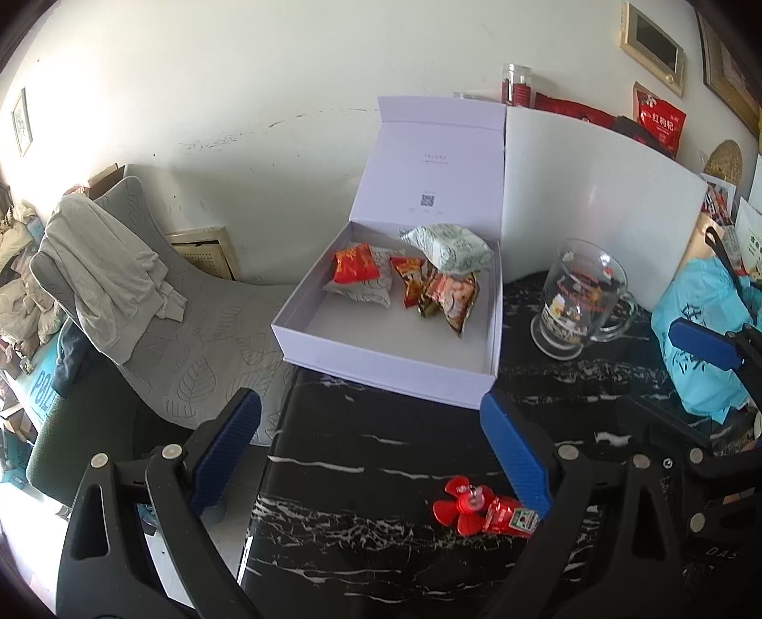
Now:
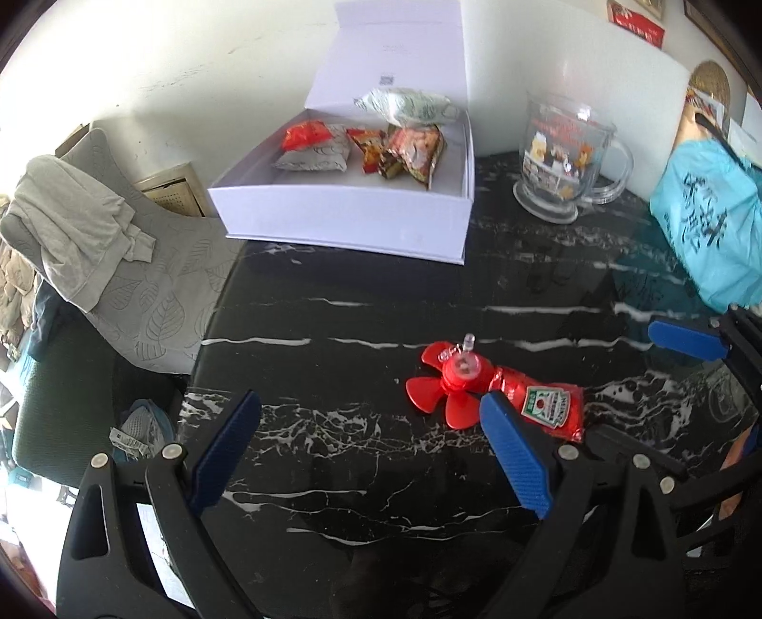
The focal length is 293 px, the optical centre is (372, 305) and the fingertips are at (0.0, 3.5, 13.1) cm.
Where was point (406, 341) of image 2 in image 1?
[435, 473]
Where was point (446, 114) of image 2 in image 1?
[483, 261]
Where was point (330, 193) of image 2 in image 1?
[380, 356]
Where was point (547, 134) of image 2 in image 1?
[566, 298]
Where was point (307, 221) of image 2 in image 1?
[358, 366]
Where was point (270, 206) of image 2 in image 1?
[327, 352]
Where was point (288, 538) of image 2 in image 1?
[344, 599]
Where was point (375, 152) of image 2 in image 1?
[416, 287]
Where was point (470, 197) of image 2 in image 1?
[494, 374]
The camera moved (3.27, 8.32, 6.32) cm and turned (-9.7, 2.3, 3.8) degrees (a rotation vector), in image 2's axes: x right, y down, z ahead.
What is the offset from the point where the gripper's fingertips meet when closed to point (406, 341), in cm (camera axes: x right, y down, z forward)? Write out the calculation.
Match in image 1: (435, 473)
Lens distortion: too large to triangulate
Depth ≈ 18.7 cm
Right of the camera = (x - centre x) · depth / focal length = (406 - 372) · 18.7 / 293 = 2.2 cm
Down from the camera = (y - centre y) · depth / focal length = (341 - 305) · 18.7 / 293 = 2.3 cm
Offset = (right, down, depth) - fingertips = (2.2, 2.3, 18.7) - (0.0, 3.5, 13.1) = (2.2, -1.2, 5.6) cm
Between the fingers? no
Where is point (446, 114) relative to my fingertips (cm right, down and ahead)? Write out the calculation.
Match in image 1: (483, 261)
Lens distortion: too large to triangulate
Depth ≈ 24.5 cm
Right of the camera ≈ 7.6 cm
Down from the camera ≈ -19.5 cm
Offset = (right, down, depth) - fingertips = (7.6, -19.5, 24.5) - (0.0, 3.5, 13.1) = (7.6, -23.0, 11.4) cm
Between the fingers? no
